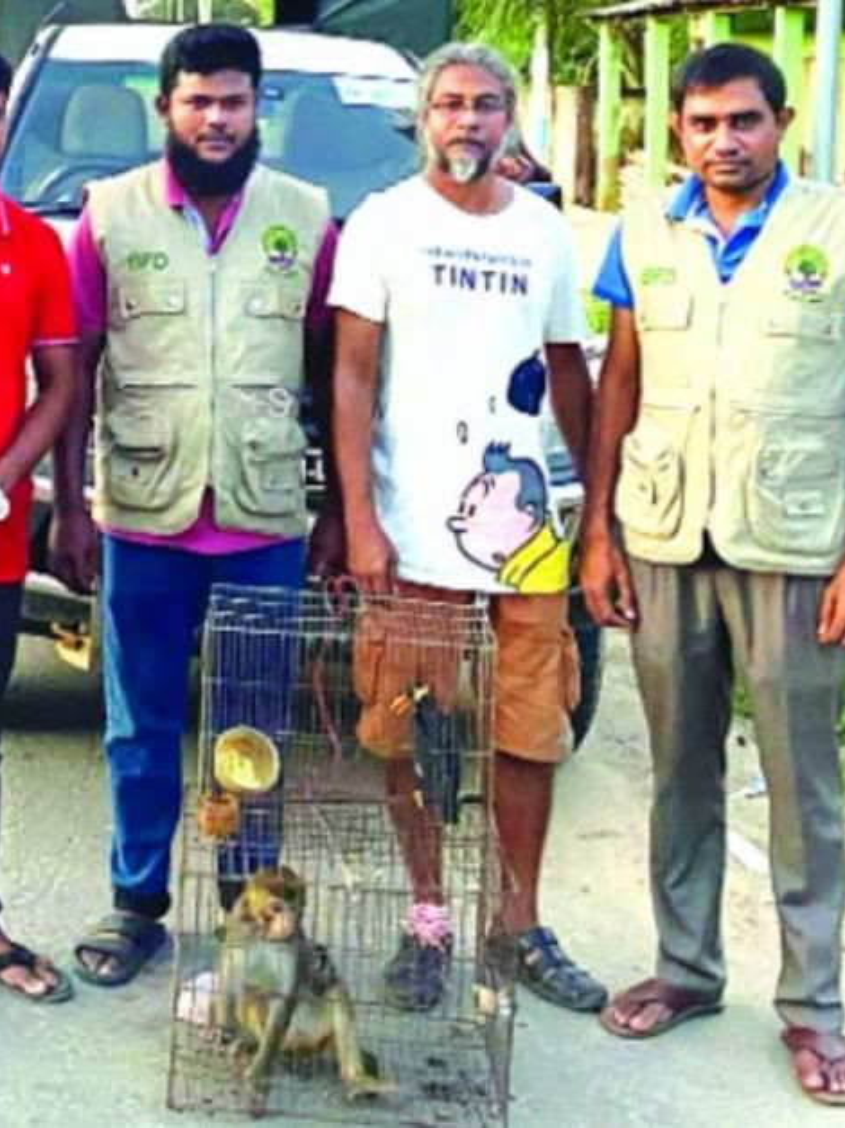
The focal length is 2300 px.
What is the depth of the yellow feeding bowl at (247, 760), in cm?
445.7
